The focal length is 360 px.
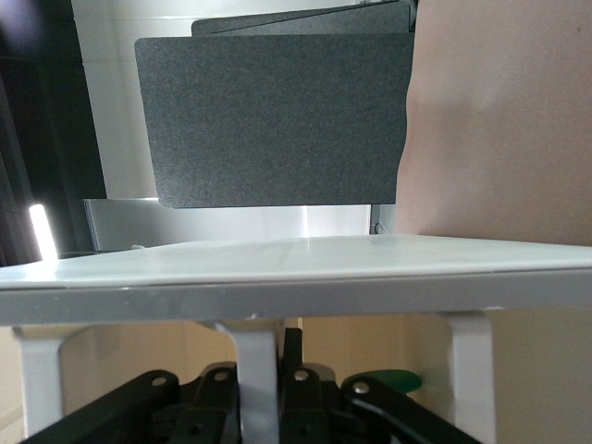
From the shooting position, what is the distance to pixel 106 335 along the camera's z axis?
13.2 centimetres

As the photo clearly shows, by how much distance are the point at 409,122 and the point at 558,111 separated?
0.294 meters

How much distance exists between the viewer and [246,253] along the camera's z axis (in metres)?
0.192

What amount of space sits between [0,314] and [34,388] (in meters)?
0.025

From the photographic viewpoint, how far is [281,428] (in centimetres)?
8.8

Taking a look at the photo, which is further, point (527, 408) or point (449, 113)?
point (449, 113)

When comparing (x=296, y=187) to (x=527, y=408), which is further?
(x=296, y=187)

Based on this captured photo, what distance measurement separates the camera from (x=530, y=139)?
0.731 feet

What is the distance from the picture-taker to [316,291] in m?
0.100

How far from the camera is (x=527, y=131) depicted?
226mm

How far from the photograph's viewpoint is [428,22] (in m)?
0.400

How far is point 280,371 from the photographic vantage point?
0.120 meters

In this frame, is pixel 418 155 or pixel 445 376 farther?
pixel 418 155

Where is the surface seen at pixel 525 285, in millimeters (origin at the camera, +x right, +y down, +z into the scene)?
(64, 17, 101)

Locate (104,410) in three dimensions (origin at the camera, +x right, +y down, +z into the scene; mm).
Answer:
(-54, 51, 98)

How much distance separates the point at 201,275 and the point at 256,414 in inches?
1.83

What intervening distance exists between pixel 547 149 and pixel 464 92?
12.7 cm

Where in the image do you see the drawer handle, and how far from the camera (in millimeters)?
(257, 379), 109 millimeters

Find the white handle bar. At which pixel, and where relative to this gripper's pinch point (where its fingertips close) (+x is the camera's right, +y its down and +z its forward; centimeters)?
(296, 277), offset (1.0, -4.8, -6.4)
